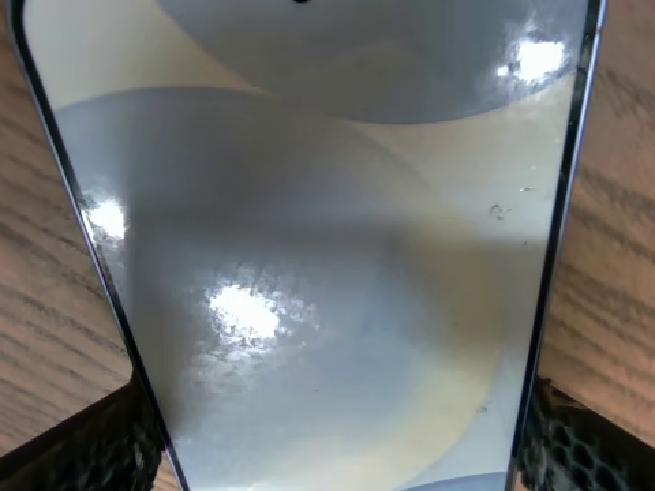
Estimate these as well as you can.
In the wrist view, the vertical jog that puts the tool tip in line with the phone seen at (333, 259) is 37 mm up.
